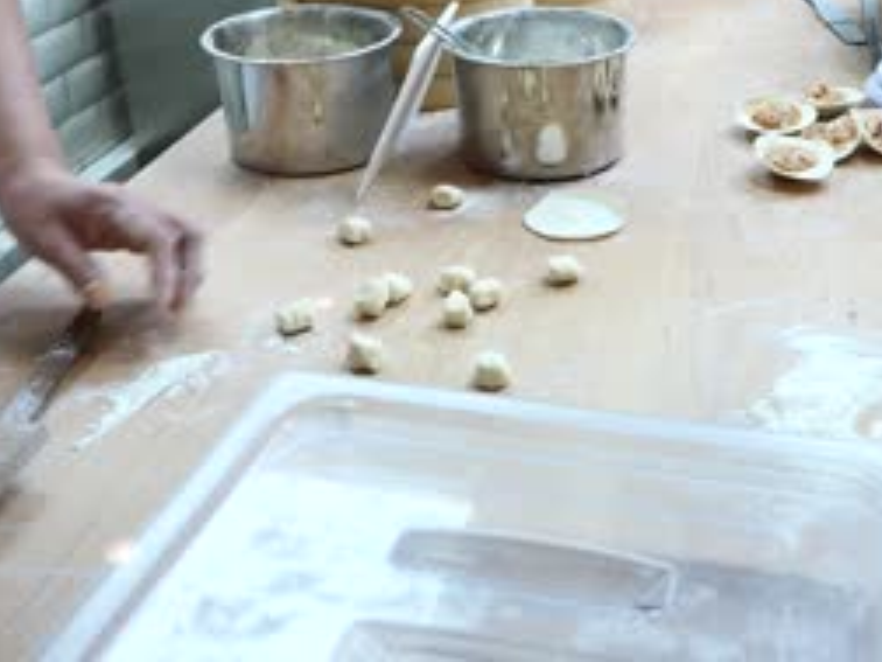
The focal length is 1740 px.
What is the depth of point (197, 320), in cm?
144.8
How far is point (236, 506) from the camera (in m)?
1.24
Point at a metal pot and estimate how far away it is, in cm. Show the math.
Position in the image: (302, 85)
Edges: (222, 103), (390, 68)
Span in the image = sqrt((390 - 222)^2 + (103 - 68)^2) = 172 px
Actual span ≈ 16.6 cm
Depth = focal length * actual span / span in the image = 1740 * 16.6 / 172 = 167.9 cm
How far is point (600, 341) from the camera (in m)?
1.42
